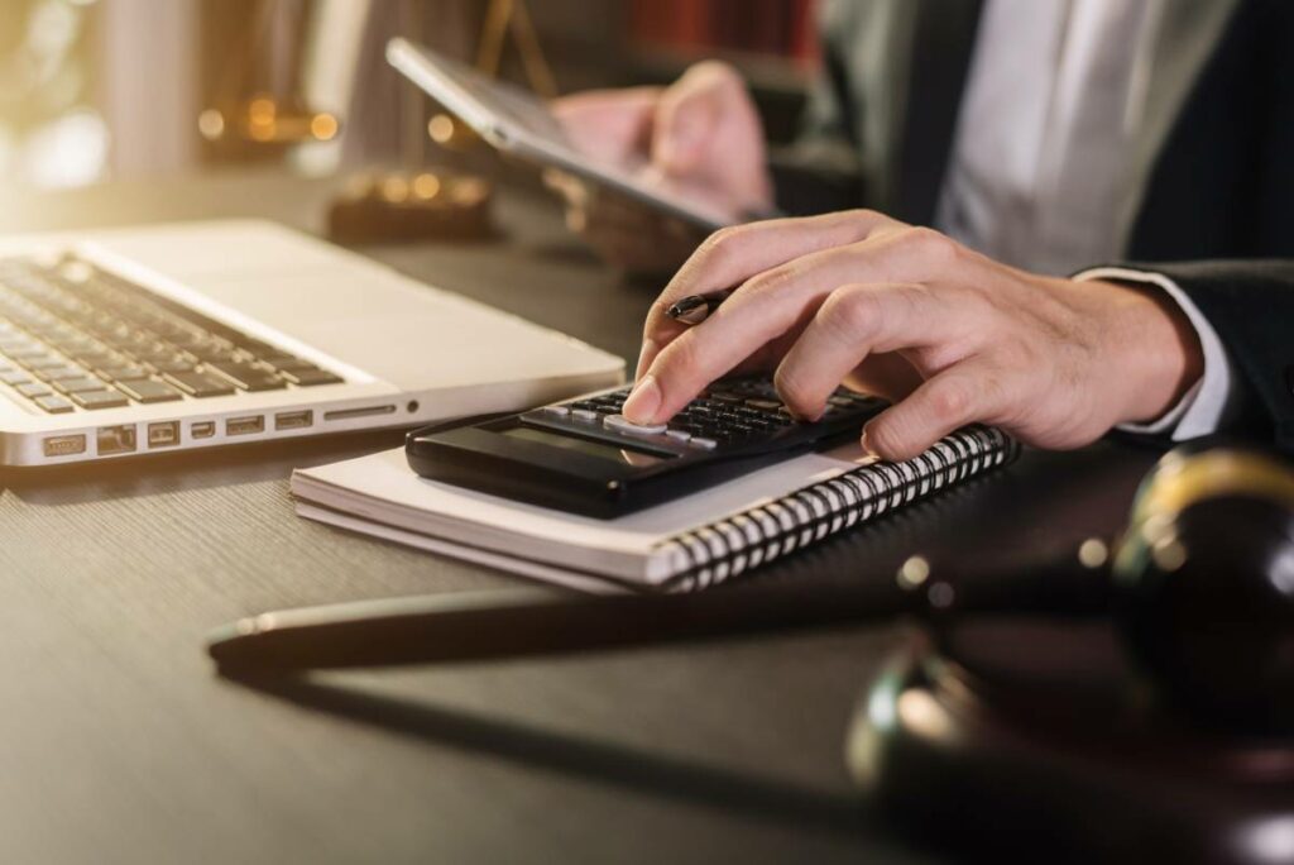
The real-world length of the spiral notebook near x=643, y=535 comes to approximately 19.6 cm.
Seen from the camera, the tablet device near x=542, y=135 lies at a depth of 100.3 cm.
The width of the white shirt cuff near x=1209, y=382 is 5.9 cm.
